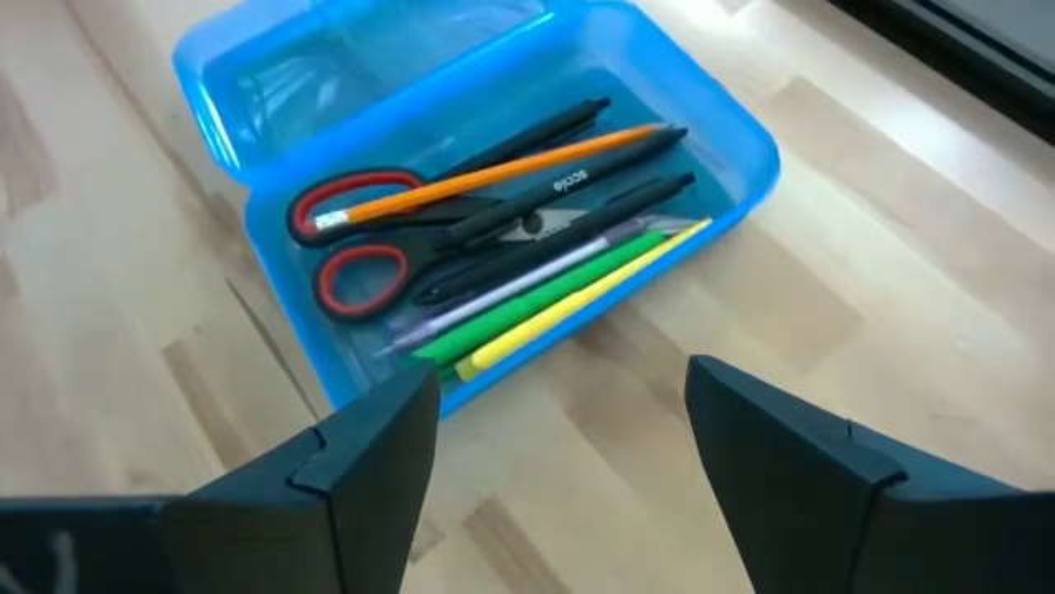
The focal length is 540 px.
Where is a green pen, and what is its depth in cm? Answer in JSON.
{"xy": [497, 320], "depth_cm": 23.8}
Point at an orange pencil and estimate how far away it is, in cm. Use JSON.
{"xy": [404, 200], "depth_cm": 24.6}
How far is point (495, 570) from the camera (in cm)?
21.3
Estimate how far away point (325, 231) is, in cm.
24.4
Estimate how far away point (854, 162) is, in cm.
27.0
